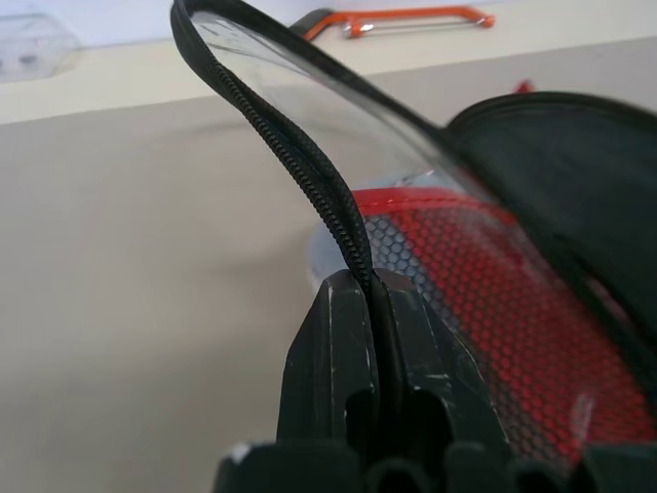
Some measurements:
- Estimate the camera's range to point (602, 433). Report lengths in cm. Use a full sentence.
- The estimated depth of point (602, 433) from the camera is 11.6 centimetres.
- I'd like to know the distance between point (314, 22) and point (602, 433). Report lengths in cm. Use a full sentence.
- The segment joining point (314, 22) and point (602, 433) has a length of 55.2 centimetres.
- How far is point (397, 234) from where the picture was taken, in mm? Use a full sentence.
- Point (397, 234) has a depth from the camera of 133 millimetres.
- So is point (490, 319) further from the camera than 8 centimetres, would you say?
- Yes
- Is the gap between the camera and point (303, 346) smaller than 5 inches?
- Yes
